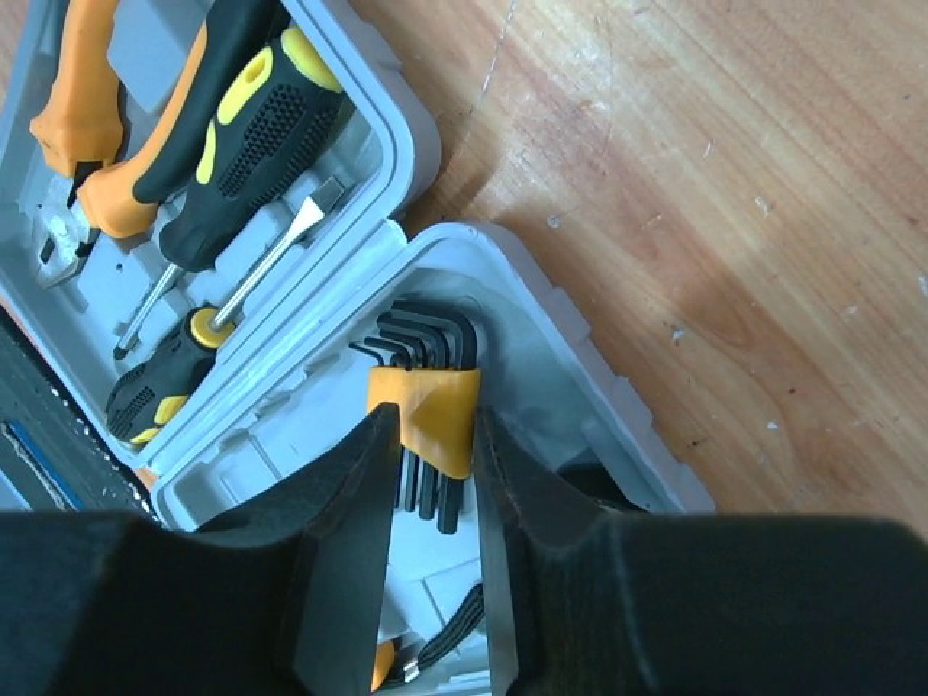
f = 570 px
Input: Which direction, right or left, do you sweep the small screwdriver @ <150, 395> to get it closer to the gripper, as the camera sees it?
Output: right
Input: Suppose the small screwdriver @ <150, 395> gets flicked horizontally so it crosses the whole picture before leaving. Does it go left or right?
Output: right
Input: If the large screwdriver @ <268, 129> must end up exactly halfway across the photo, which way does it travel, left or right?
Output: right
